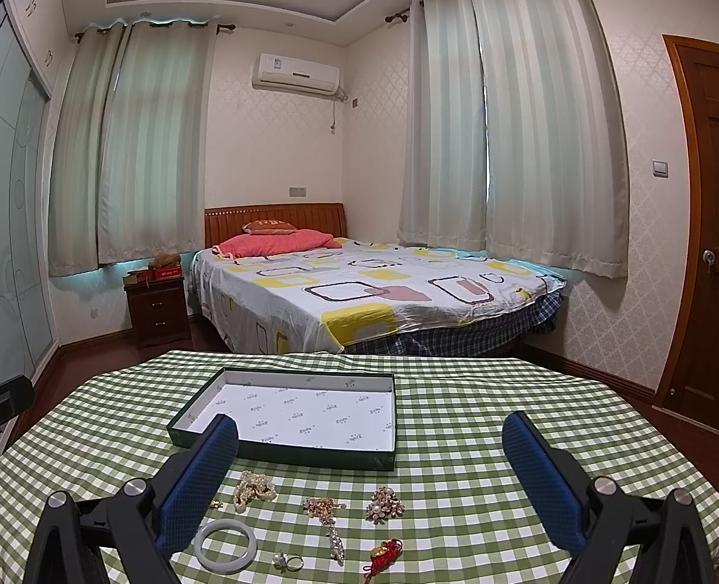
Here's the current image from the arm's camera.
The point at x=382, y=138 lies at roughly 2.63 metres from the camera.
Of the two, the point at x=407, y=414 and the point at x=390, y=175, the farther is the point at x=390, y=175.
The camera sees the point at x=602, y=346 at a depth of 1.39 metres.
The distance from the camera to the point at x=406, y=337 is 0.91 metres.
The distance of the point at x=407, y=414 from the point at x=406, y=337 is about 0.43 metres.
The distance between the lens and the point at x=580, y=406 is 0.47 metres.
The point at x=465, y=71 appears at a camera distance of 1.74 metres.
